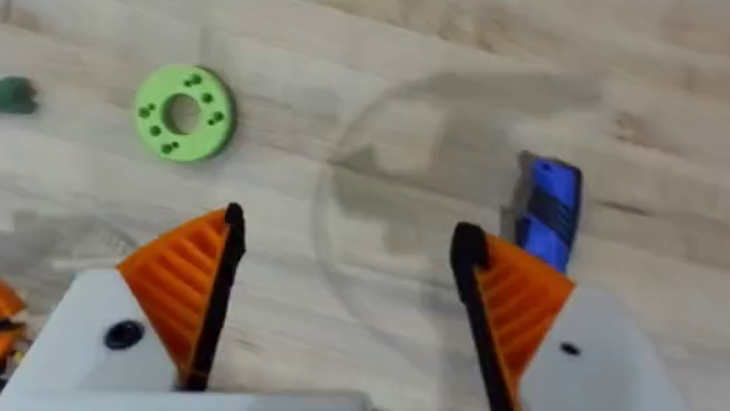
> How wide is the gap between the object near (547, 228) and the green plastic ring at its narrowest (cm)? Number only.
26
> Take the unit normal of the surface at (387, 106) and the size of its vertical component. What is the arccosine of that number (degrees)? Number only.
0
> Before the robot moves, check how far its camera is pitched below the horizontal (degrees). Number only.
80
